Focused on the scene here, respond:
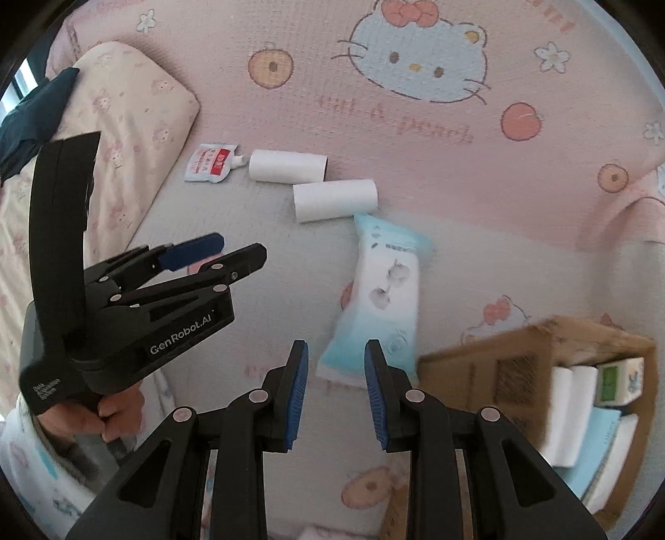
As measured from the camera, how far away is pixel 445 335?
0.28 metres

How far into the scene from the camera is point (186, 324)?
87 millimetres

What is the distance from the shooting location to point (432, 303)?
290 mm

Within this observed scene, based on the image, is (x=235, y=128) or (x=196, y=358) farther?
(x=235, y=128)

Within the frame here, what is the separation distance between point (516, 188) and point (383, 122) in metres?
0.23

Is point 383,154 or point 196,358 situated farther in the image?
point 383,154

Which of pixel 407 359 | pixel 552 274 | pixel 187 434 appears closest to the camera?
pixel 187 434

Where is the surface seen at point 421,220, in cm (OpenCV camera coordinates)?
(12.0, -8.4, 33.0)

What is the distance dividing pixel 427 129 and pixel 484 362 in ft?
0.99

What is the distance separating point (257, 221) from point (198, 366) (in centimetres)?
19.0

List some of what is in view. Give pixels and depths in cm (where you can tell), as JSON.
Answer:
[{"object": "light-blue wipes pack", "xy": [380, 297], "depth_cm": 24.0}, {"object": "cardboard box", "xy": [491, 366], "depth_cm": 14.2}, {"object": "floral pillow", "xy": [125, 116]}, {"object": "red-and-white spout pouch", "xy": [211, 162], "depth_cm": 33.0}, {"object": "small printed carton", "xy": [619, 382]}, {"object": "pink Hello Kitty bumper", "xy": [416, 104], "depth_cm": 26.9}]

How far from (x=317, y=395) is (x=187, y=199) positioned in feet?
1.04

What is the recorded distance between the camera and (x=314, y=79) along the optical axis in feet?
0.86

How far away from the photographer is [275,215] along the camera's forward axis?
1.022ft

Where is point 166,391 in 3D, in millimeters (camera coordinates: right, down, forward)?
(-191, 125, 226)

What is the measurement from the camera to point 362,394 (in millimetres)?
250

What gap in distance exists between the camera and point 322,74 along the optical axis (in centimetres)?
25.6

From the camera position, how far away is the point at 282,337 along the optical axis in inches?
10.31
